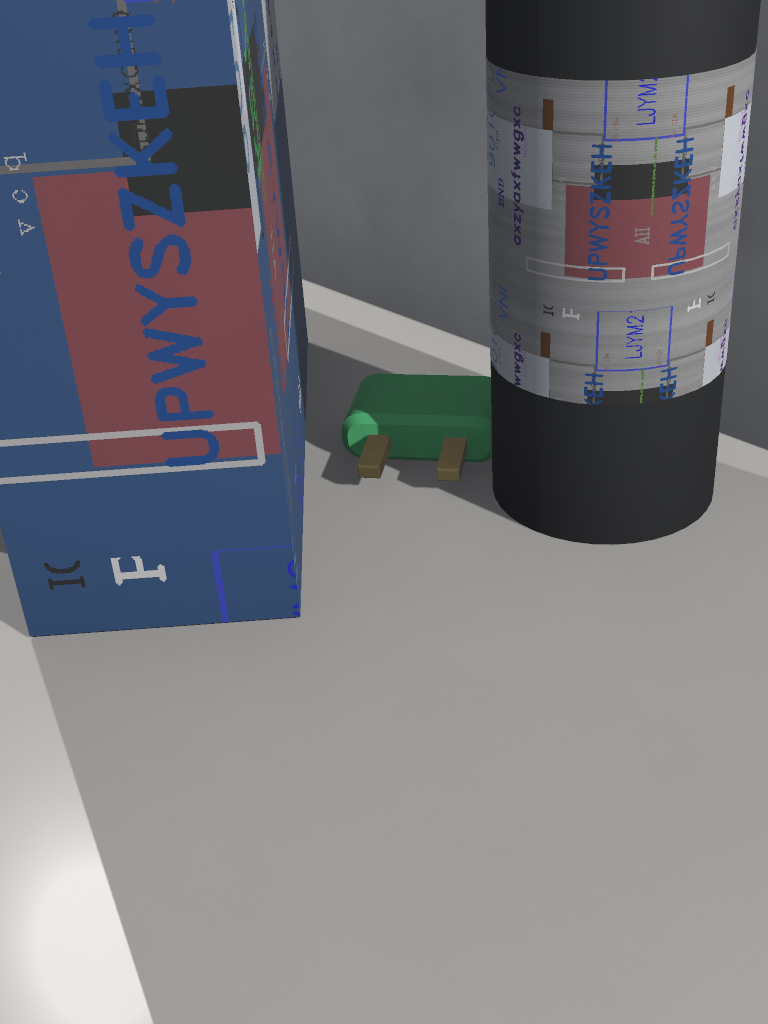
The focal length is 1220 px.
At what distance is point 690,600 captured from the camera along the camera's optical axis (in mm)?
291

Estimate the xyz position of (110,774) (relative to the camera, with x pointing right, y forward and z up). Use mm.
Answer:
(-56, 252, -54)

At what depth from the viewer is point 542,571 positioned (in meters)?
0.305

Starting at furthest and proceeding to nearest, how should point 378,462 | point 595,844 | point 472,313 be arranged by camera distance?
point 472,313 → point 378,462 → point 595,844

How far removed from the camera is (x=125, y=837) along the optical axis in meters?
0.237

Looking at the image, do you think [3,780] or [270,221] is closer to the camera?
[3,780]

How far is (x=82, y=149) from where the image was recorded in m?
0.233

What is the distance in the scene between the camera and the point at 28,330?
0.252 metres

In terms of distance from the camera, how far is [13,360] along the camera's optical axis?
0.837ft

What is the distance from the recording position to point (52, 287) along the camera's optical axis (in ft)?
0.811

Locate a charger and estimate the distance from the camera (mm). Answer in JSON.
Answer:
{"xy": [420, 422], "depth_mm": 347}

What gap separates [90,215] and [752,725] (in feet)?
0.555

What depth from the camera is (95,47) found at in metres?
0.223

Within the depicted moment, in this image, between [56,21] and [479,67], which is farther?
[479,67]

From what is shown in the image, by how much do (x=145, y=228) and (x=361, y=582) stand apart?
0.347ft

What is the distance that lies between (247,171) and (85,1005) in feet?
0.505

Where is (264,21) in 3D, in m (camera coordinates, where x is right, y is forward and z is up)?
(-0.031, 0.320, 0.129)

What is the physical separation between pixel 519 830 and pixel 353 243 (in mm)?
273
